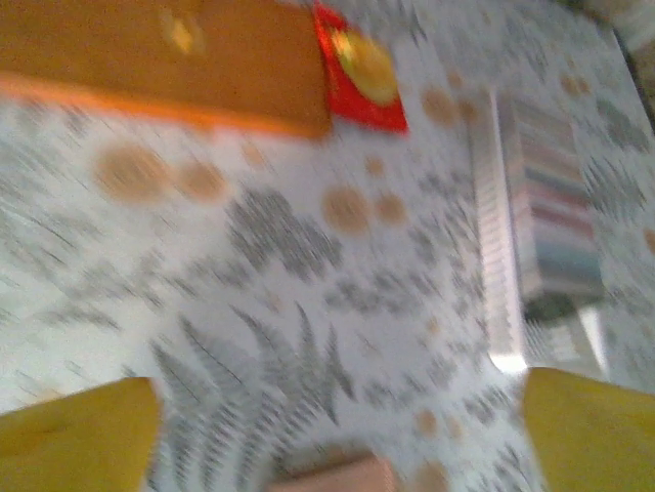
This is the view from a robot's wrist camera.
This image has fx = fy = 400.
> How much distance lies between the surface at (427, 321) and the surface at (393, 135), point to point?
~6 inches
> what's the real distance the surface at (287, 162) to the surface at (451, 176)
~7 inches
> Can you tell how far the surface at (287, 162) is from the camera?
~11 inches
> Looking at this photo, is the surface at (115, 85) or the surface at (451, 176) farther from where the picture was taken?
the surface at (451, 176)
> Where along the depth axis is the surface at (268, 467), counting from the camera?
~9 inches
